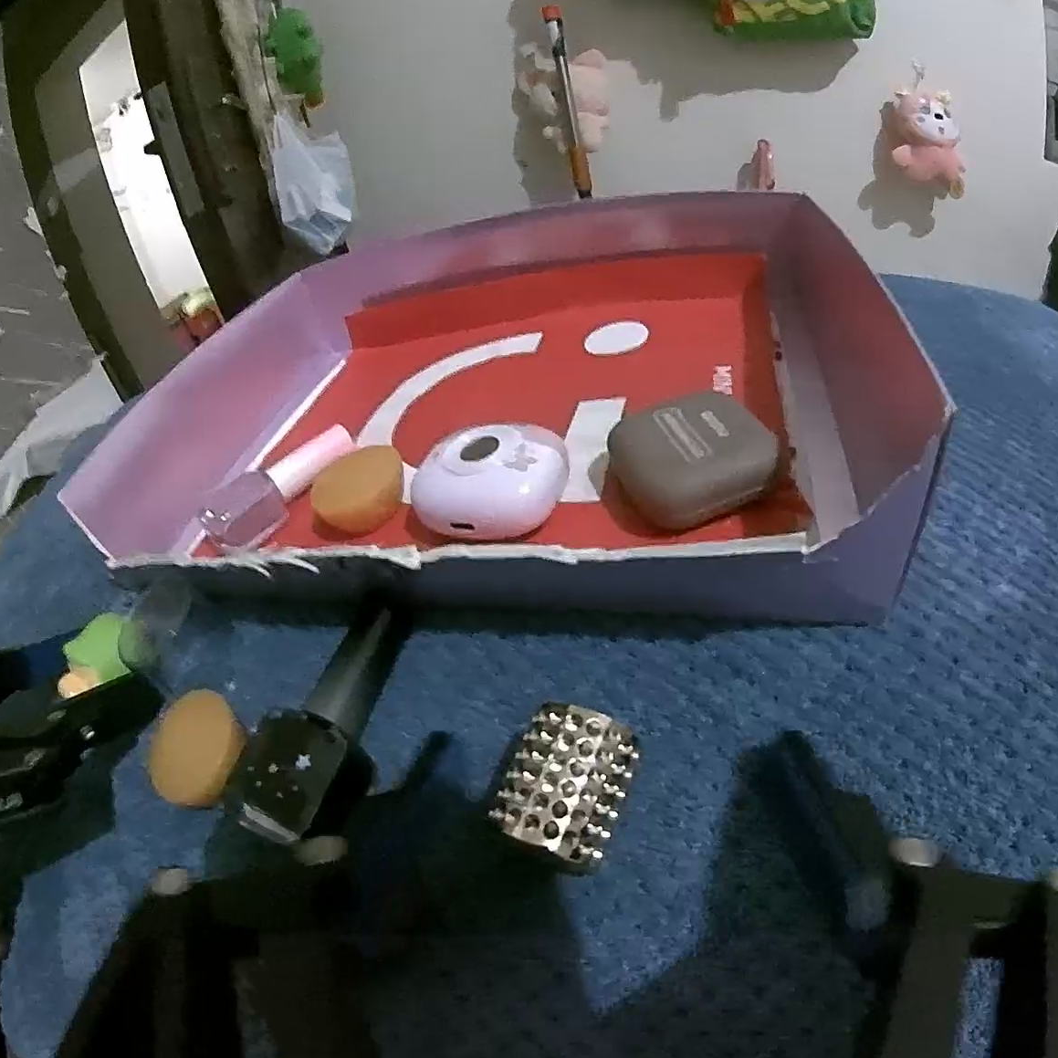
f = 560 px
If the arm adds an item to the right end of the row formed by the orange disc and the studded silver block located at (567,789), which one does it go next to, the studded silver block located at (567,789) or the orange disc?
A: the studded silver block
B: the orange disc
A
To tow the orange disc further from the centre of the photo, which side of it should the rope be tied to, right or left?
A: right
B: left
B
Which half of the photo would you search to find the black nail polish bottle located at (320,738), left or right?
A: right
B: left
B
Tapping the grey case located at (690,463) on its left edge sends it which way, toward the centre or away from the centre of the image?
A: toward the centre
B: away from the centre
B
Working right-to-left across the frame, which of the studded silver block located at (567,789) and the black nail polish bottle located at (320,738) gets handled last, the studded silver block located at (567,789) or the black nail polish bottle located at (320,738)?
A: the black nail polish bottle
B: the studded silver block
A
